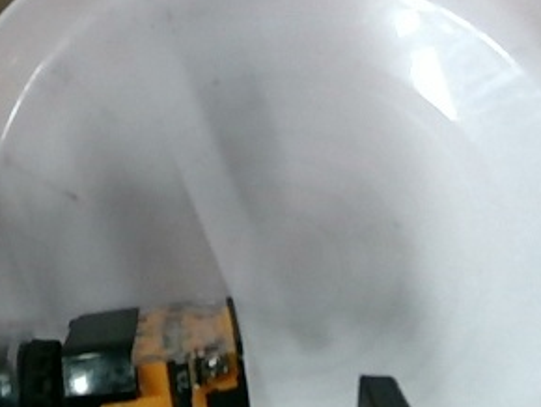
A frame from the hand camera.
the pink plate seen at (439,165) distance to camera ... 18.0 centimeters
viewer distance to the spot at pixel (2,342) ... 17.2 centimeters
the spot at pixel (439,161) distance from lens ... 18.0 centimeters
